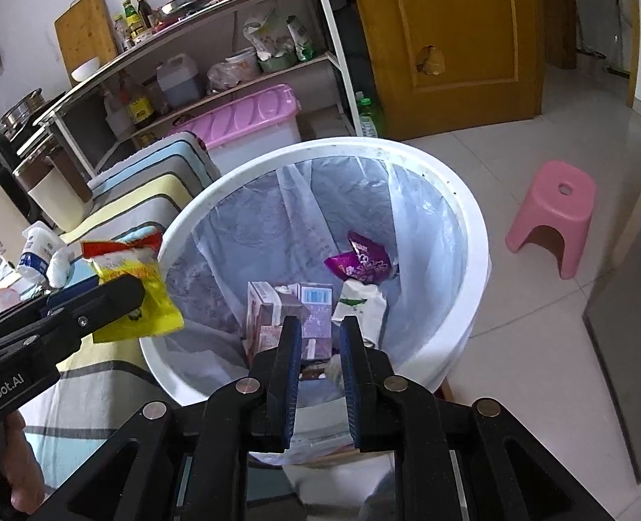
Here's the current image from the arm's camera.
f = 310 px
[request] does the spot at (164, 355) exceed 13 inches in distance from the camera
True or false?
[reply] False
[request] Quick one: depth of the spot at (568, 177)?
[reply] 23.2 inches
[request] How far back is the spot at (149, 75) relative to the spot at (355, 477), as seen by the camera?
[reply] 19.0 inches
